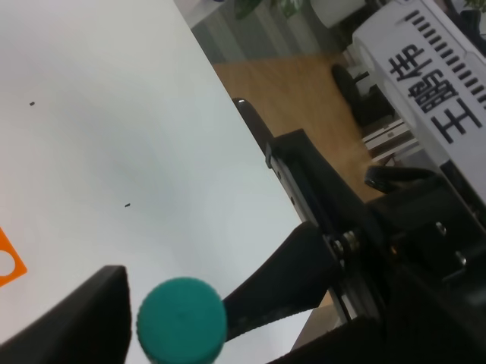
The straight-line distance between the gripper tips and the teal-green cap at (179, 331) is three centimetres.
